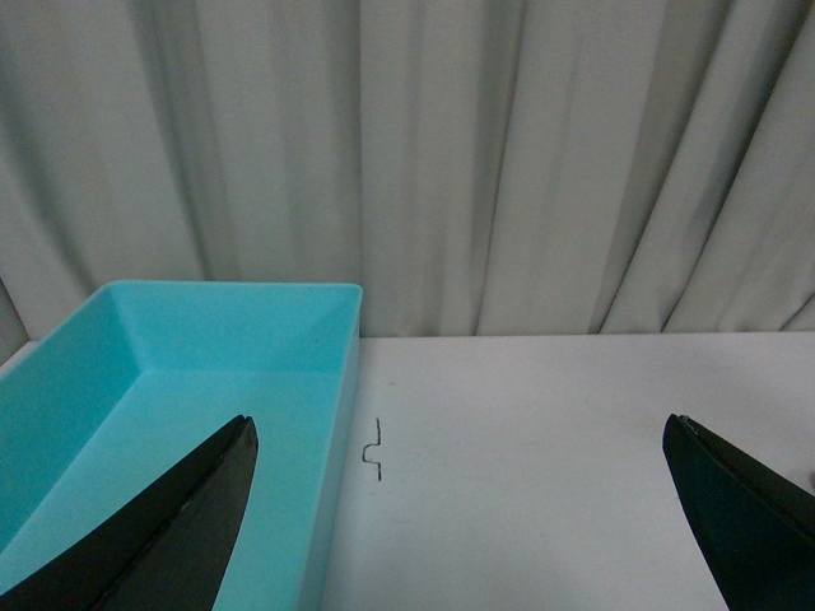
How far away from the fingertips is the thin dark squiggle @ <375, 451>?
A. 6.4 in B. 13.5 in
B
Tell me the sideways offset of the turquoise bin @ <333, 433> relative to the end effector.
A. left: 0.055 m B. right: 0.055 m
A
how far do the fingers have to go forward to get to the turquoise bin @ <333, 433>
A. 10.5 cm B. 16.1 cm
B
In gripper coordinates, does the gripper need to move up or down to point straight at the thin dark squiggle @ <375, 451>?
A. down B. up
A
